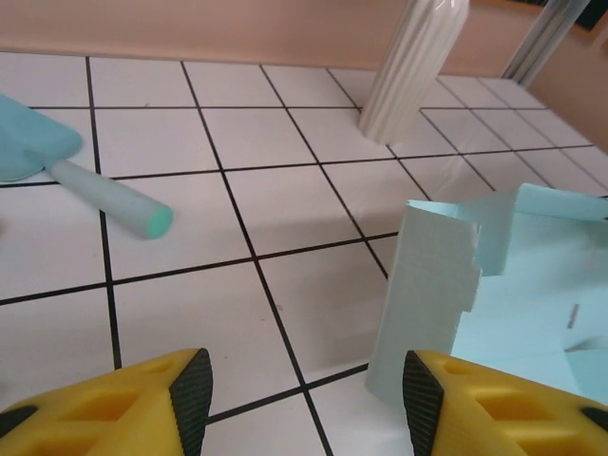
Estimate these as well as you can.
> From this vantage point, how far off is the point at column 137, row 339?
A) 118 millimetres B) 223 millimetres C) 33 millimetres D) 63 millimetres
B
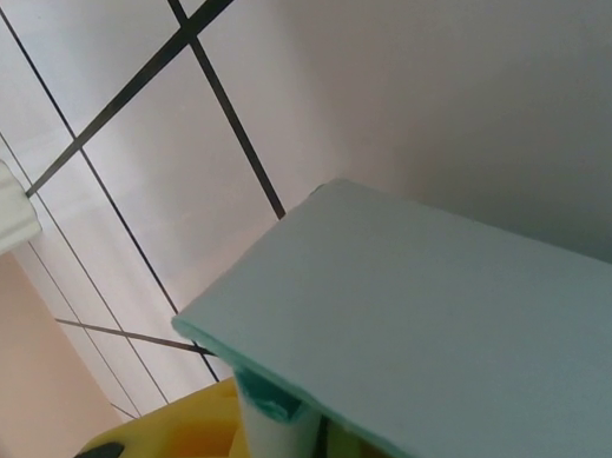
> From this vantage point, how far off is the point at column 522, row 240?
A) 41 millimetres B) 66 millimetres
B
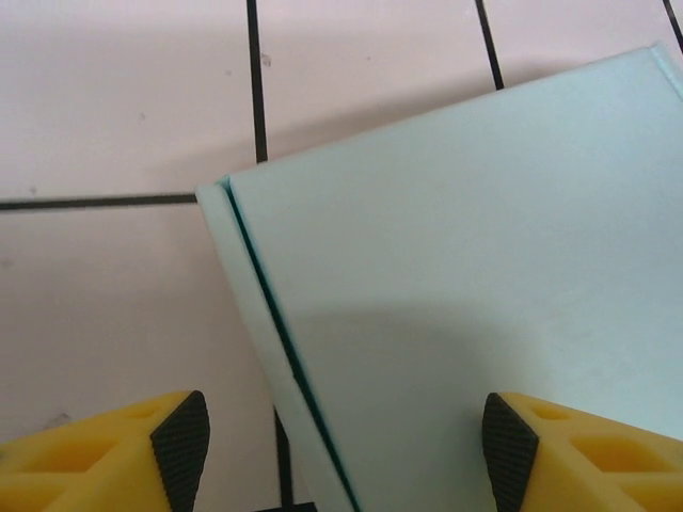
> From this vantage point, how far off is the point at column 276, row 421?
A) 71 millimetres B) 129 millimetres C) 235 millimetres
B
